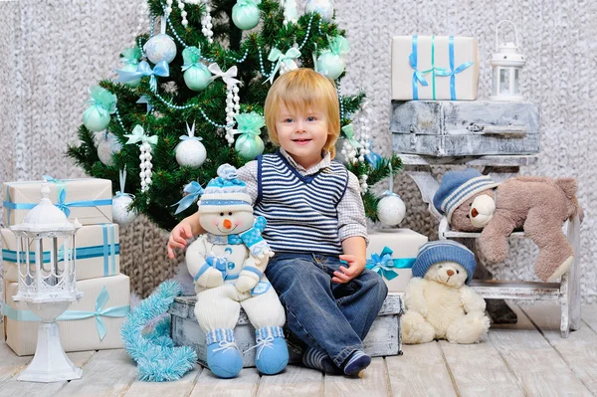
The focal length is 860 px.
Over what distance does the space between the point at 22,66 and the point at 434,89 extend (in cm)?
143

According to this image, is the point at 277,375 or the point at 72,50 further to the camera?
the point at 72,50

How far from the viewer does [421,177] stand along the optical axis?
9.40 feet

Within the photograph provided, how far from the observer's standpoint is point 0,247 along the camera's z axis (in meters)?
2.86

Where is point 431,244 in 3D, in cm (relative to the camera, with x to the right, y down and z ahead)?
(40, 14, 258)

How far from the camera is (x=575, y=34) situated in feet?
10.1

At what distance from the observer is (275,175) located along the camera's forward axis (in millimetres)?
2344

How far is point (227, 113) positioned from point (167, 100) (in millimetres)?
196

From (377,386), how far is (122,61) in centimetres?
129

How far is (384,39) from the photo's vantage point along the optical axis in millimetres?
3084

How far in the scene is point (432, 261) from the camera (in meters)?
2.53

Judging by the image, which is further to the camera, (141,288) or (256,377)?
(141,288)

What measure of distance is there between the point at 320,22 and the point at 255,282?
855mm

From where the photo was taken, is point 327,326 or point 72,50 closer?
point 327,326

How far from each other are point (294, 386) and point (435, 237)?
4.08 ft

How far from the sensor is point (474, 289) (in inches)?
101

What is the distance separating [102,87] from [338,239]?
2.82 feet

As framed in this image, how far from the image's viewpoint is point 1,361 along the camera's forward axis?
228 centimetres

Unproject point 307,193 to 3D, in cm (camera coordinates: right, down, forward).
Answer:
(3, -1, 234)

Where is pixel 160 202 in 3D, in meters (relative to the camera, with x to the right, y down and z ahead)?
(-0.41, 0.01, 2.54)

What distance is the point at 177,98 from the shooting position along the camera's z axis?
2.71 m

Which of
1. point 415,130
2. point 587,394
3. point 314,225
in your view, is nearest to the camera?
point 587,394

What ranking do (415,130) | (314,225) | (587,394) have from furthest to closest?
1. (415,130)
2. (314,225)
3. (587,394)
